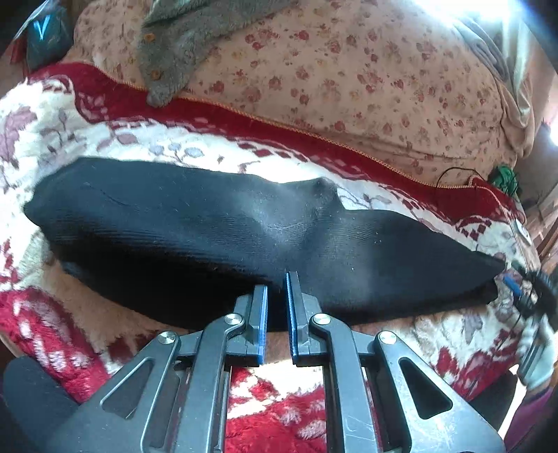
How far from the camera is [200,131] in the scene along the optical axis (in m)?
0.299

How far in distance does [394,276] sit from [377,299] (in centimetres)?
3.6

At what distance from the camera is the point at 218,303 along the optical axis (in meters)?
0.121

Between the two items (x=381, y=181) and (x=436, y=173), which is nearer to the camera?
(x=381, y=181)

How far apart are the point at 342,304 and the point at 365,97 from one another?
433 mm

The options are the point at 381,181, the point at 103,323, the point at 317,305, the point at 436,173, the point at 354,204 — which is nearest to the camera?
the point at 317,305

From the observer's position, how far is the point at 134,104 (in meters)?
0.313

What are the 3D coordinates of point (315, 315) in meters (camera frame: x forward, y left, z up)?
(0.080, -0.016, -0.035)

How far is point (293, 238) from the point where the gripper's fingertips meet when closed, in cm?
4.3

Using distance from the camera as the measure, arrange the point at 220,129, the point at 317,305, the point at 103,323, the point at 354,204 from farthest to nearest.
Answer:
the point at 220,129
the point at 354,204
the point at 103,323
the point at 317,305

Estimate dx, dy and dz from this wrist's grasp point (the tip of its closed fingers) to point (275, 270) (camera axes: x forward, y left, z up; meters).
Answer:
(-0.004, 0.000, 0.010)

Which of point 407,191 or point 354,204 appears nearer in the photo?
point 354,204

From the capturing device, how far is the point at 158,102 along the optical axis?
1.061 ft

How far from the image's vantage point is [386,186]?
0.367m

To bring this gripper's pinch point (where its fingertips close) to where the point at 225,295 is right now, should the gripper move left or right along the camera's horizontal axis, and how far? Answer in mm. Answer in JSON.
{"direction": "left", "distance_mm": 30}

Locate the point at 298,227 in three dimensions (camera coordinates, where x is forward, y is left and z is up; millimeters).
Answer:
(171, -18, 0)

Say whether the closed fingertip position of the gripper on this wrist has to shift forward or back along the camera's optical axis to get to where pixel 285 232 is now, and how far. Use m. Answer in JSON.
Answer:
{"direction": "forward", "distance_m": 0.031}

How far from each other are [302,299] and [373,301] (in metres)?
0.087

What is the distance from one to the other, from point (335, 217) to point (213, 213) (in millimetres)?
112

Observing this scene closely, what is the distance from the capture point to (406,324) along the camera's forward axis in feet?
0.573

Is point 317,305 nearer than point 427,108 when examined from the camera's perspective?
Yes

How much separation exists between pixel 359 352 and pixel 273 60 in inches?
18.61

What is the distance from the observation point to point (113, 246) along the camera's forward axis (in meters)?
0.092

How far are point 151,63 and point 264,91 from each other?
26.2 centimetres

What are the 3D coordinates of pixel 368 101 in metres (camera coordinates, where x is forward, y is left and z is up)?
(0.375, -0.200, 0.274)

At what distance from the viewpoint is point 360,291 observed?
15.1cm

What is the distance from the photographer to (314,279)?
0.472ft
